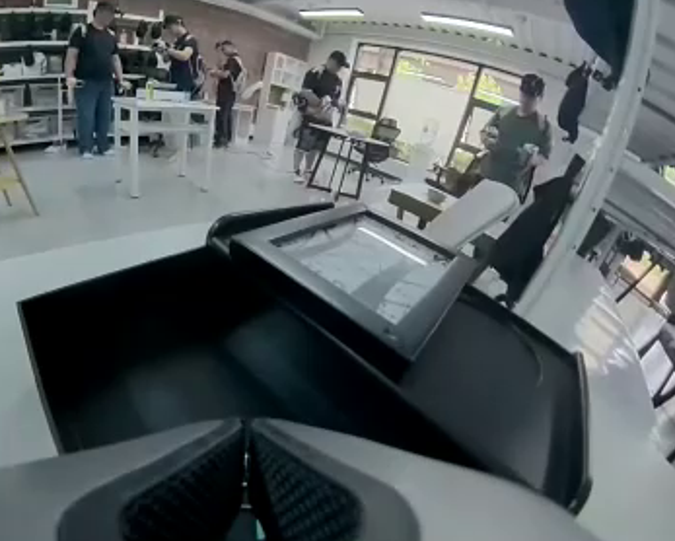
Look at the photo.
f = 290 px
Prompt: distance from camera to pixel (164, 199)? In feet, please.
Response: 7.0 feet

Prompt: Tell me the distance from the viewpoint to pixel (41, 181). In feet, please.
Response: 5.9 feet

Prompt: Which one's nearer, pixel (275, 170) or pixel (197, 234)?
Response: Pixel (197, 234)

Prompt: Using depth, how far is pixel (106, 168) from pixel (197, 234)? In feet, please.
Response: 10.6 feet

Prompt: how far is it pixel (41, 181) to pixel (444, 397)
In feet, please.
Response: 11.1 feet

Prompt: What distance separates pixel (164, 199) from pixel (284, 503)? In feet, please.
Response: 8.5 feet

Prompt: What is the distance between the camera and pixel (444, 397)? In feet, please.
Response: 0.4 feet

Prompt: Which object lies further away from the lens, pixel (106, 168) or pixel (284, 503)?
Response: Pixel (106, 168)

